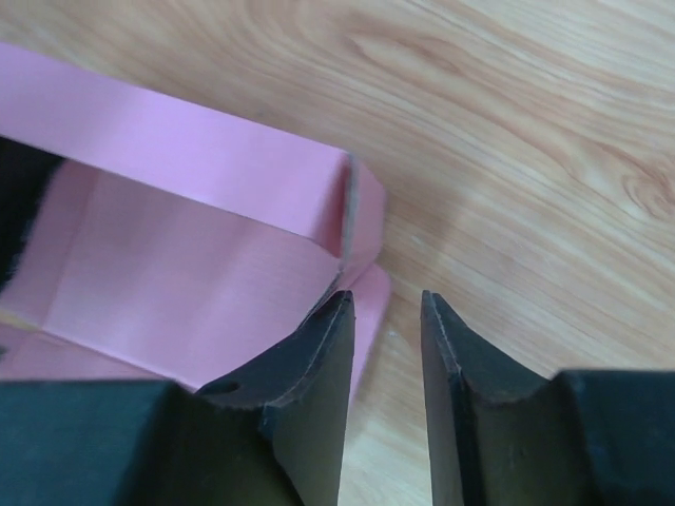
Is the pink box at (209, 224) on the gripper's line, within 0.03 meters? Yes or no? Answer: No
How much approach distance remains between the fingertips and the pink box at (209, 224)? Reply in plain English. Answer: The approach-axis offset between the TCP and the pink box at (209, 224) is 0.050 meters.
